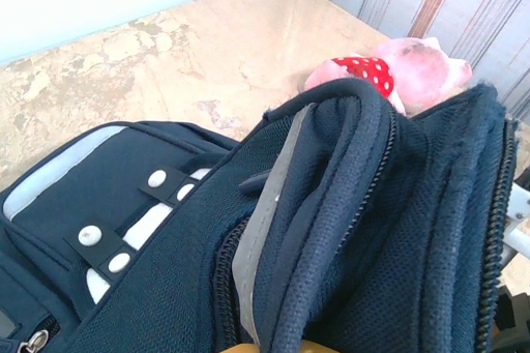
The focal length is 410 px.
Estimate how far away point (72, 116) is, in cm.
45.3
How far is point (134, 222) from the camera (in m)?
0.298
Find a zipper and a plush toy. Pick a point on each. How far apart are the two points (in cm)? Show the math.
Zipper: pixel (22, 350), depth ≈ 24.5 cm
Plush toy: pixel (411, 70), depth ≈ 51.8 cm
Difference in the image plane ≈ 42.8 cm
Depth difference = 51.8 - 24.5 = 27.3 cm
Distance = √(difference in the image plane² + depth difference²) = √(42.8² + 27.3²) = 50.8 cm
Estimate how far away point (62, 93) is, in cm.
46.9
